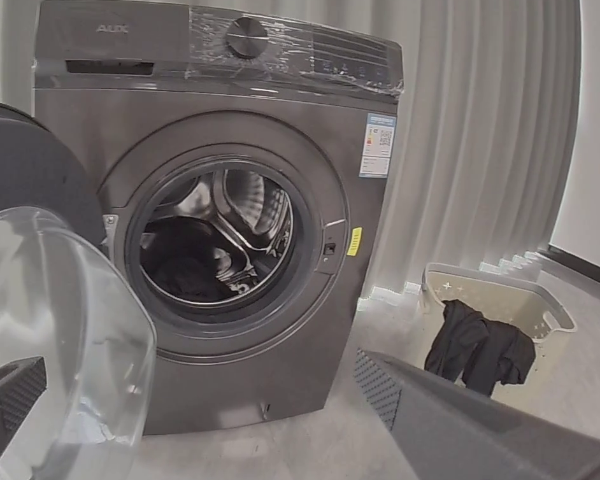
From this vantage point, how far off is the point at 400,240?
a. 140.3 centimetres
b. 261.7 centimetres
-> a. 140.3 centimetres
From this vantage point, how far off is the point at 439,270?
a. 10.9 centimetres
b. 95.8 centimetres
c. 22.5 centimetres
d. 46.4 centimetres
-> b. 95.8 centimetres
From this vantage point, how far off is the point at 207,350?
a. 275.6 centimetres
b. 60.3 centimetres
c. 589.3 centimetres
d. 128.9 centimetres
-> b. 60.3 centimetres
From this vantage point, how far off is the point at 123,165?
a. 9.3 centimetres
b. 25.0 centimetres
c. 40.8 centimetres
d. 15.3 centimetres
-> c. 40.8 centimetres
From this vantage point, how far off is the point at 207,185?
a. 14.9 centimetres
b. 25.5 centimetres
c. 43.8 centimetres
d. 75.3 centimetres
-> d. 75.3 centimetres
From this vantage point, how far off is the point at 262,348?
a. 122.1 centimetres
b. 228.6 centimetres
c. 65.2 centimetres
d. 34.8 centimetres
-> c. 65.2 centimetres
